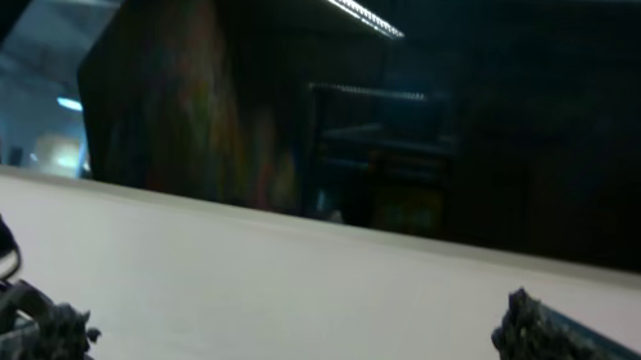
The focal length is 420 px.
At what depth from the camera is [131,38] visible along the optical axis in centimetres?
76.0

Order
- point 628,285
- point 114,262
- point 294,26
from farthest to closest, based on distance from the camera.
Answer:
point 294,26 → point 114,262 → point 628,285

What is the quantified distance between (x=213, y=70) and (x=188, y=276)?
0.362m

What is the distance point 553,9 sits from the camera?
0.681 meters

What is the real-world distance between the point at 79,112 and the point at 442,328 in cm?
74.0

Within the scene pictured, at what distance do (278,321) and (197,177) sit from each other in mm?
288

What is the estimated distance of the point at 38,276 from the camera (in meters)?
0.676

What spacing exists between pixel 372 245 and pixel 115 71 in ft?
1.865

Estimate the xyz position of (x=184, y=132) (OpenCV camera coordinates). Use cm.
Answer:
(-24.7, -8.6, 73.9)

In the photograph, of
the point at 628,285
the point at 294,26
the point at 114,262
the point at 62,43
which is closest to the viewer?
the point at 628,285

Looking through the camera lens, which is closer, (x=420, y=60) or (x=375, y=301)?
(x=375, y=301)

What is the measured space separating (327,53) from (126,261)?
0.486m

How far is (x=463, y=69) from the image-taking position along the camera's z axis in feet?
2.284

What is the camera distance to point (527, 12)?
685 millimetres

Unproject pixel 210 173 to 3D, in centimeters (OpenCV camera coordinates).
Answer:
(-19.6, -1.1, 72.9)

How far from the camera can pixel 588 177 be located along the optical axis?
67.7 centimetres

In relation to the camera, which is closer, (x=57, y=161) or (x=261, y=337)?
(x=261, y=337)

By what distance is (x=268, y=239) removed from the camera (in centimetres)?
65.5

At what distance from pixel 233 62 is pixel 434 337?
551 mm

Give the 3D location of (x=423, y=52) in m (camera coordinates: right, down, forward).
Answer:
(0.165, -0.208, 0.703)

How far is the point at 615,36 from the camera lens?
0.675 m

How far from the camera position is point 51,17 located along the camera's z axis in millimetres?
783

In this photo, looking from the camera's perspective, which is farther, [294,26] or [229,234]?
[294,26]
